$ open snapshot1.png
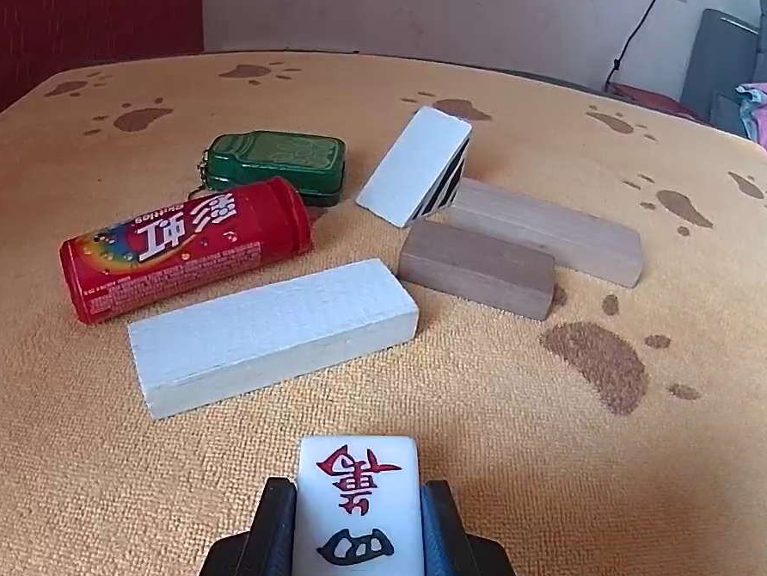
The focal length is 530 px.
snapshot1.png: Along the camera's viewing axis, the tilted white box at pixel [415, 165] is 0.226 metres out.
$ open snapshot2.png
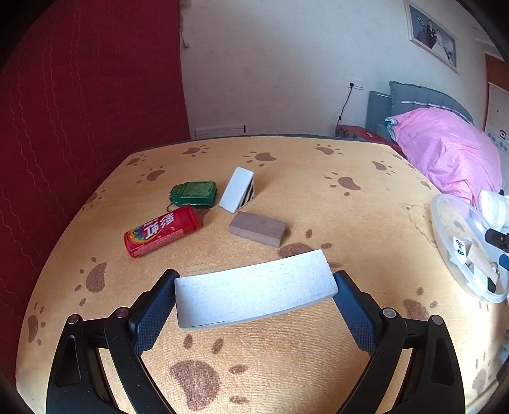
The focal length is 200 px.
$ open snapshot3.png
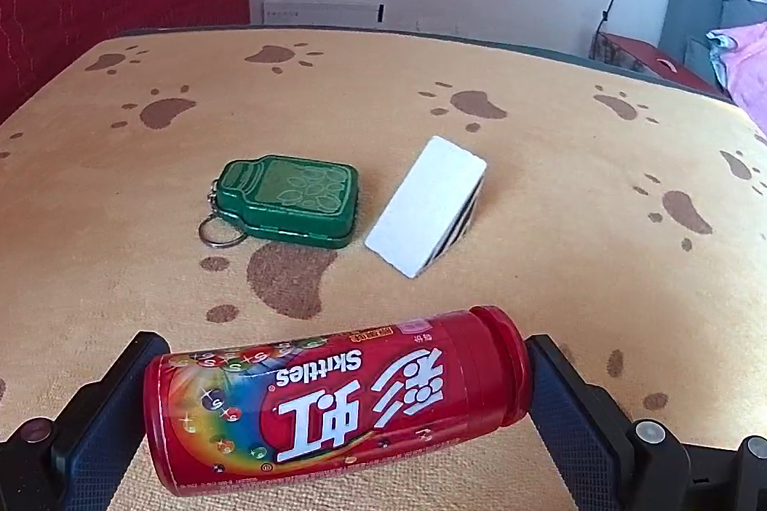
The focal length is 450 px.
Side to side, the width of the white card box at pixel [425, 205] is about 0.034 metres.
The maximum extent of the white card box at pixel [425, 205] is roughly 0.059 metres.
